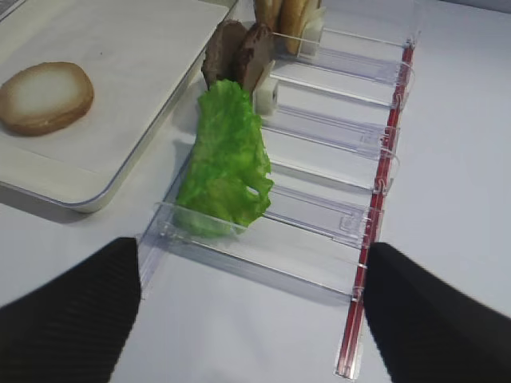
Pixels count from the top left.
longest extent of the lettuce (cm) = 10.2
the lettuce observed depth (cm) = 30.6
